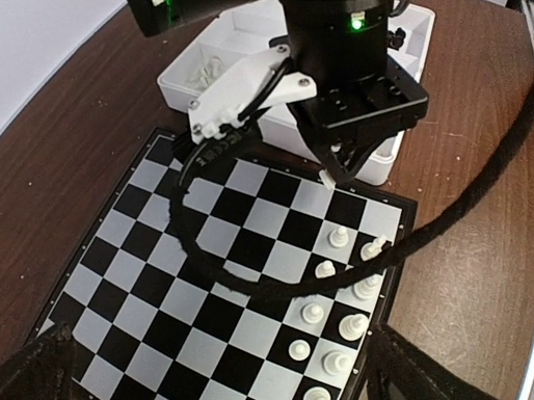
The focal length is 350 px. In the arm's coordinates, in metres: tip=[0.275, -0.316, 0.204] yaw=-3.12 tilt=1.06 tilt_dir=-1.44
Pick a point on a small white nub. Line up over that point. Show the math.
Small white nub: at (299, 348)
Going straight down, the gripper lands at: (267, 368)
Gap right in the image: about 0.025 m
Gap up in the image: about 0.013 m
Image right, in the arm's axes = (cos(yaw), sin(yaw)) = (cos(-3.12), sin(-3.12)) = (-1.000, -0.022)
Image up, in the arm's axes = (-sin(yaw), cos(yaw)) = (0.022, -1.000)
Move = gap right * image right + gap up * image up = 0.025 * (-1.000, -0.022) + 0.013 * (0.022, -1.000) = (-0.025, -0.014) m
New position = tip + move = (0.275, -0.316) + (-0.025, -0.014) = (0.250, -0.330) m
Length of the move = sqrt((-0.025)^2 + (-0.014)^2) = 0.029 m
Already lined up (within 0.02 m)? 0.029 >= 0.02, so no
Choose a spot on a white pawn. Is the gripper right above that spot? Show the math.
White pawn: at (352, 327)
Going straight down, the gripper lands at: (267, 368)
Gap right in the image: about 0.067 m
Gap up in the image: about 0.025 m
Image right, in the arm's axes = (cos(yaw), sin(yaw)) = (cos(-3.12), sin(-3.12)) = (-1.000, -0.022)
Image up, in the arm's axes = (-sin(yaw), cos(yaw)) = (0.022, -1.000)
Move = gap right * image right + gap up * image up = 0.067 * (-1.000, -0.022) + 0.025 * (0.022, -1.000) = (-0.066, -0.026) m
New position = tip + move = (0.275, -0.316) + (-0.066, -0.026) = (0.209, -0.342) m
Length of the move = sqrt((-0.066)^2 + (-0.026)^2) = 0.071 m
Lined up (within 0.02 m)? 0.071 >= 0.02, so no
